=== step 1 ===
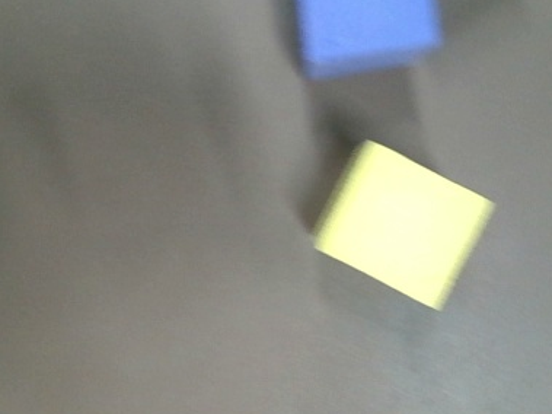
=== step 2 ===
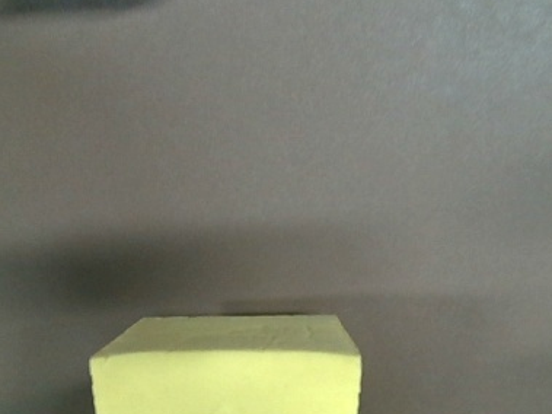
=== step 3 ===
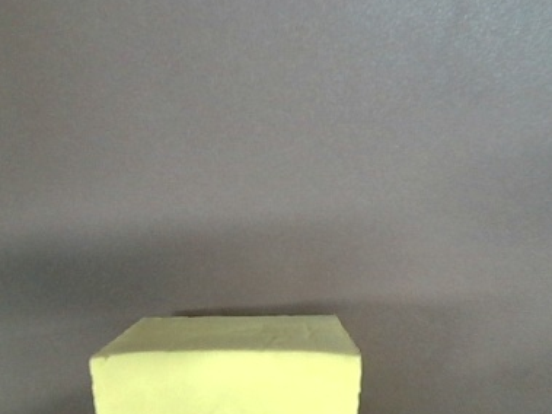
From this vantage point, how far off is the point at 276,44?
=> 178 mm.
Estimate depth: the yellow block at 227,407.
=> 122 mm.
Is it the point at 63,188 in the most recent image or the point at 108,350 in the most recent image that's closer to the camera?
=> The point at 108,350 in the most recent image.
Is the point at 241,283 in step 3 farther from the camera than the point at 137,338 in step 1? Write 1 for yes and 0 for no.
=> 0
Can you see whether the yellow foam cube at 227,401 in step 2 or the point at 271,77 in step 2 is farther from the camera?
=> The point at 271,77 in step 2.
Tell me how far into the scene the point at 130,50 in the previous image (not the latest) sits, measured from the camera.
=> 208 mm.
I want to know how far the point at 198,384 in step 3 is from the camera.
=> 121 mm.
